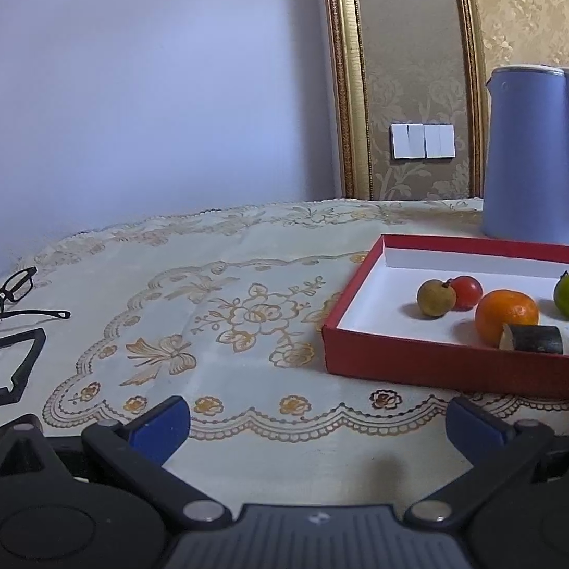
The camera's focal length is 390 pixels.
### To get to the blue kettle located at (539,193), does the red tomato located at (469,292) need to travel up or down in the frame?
Up.

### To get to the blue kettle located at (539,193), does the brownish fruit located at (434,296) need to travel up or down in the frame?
Up.

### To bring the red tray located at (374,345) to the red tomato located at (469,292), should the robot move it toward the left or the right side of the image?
Right.

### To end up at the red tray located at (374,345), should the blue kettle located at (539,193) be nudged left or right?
Left.

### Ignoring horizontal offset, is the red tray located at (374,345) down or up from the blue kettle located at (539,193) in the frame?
Down.

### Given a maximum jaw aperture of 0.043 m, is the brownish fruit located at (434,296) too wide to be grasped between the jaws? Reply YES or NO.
NO.

